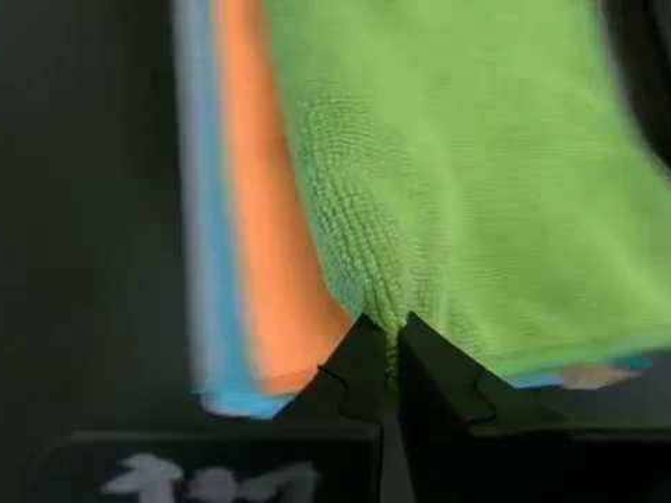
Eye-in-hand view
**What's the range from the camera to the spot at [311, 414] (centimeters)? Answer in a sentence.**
The spot at [311, 414] is at a depth of 5.9 centimeters.

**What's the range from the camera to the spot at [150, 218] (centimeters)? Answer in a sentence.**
The spot at [150, 218] is at a depth of 19.3 centimeters.

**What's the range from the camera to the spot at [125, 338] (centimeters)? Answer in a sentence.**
The spot at [125, 338] is at a depth of 17.7 centimeters.

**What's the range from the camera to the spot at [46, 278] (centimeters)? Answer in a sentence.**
The spot at [46, 278] is at a depth of 17.8 centimeters.

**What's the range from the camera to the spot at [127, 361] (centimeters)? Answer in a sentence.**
The spot at [127, 361] is at a depth of 17.4 centimeters.

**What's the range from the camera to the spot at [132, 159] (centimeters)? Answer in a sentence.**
The spot at [132, 159] is at a depth of 19.9 centimeters.

